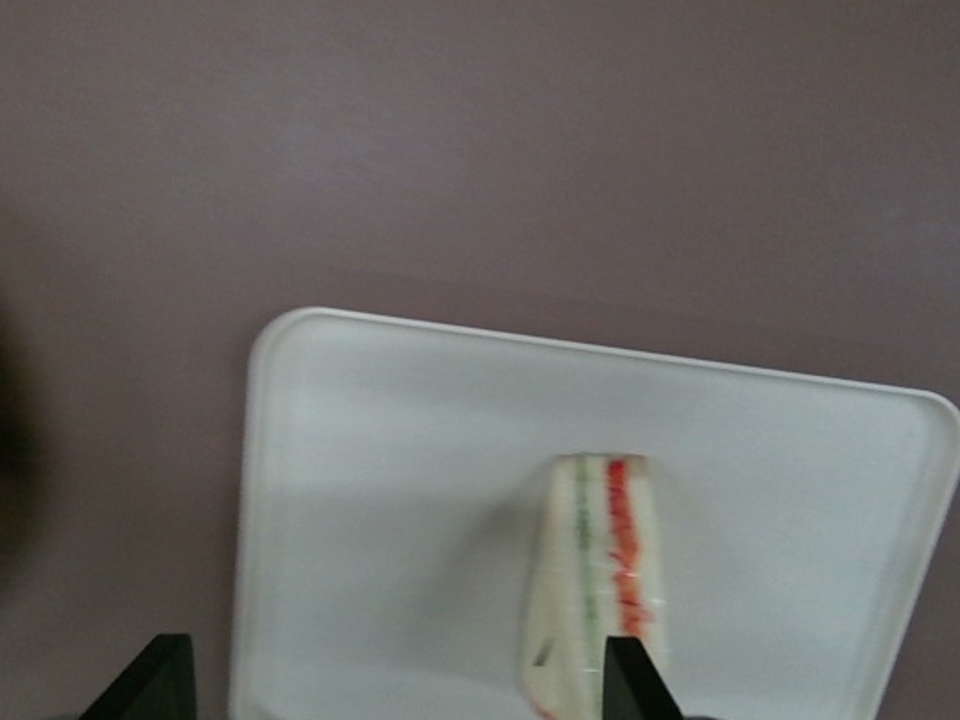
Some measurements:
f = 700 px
Query: How far left or right of the fingertips is the sandwich? Give it in meters.
Result: 0.080 m to the right
Query: How far left or right of the fingertips is the tray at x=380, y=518? Give it in meters.
Result: 0.028 m to the left
Query: fingertips to the sandwich, forward component along the tool axis only? Give it in meters.
Result: 0.161 m
Query: Along the line the hand is pointing, how far ahead of the fingertips does the tray lie? Give it in meters.
Result: 0.212 m
